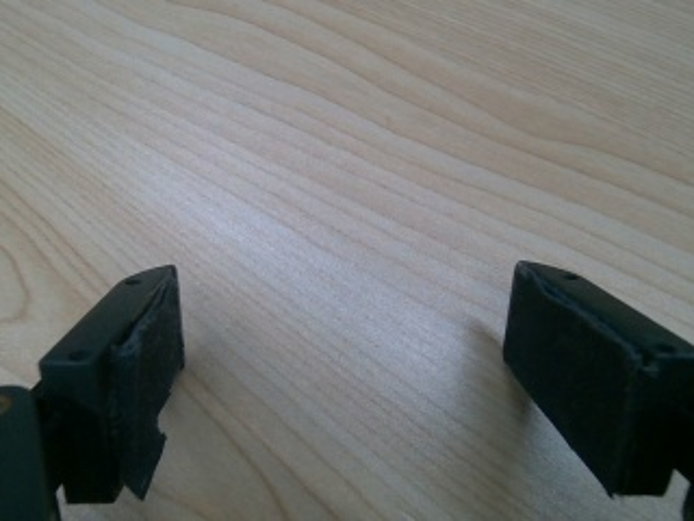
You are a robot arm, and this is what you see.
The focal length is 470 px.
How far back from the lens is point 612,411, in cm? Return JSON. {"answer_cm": 6.7}
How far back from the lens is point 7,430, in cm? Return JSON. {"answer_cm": 5.1}
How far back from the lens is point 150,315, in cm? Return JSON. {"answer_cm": 7.1}
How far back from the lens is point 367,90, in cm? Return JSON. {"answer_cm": 14.7}
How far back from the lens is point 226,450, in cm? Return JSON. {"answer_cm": 9.3}
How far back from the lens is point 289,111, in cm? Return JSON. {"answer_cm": 14.0}
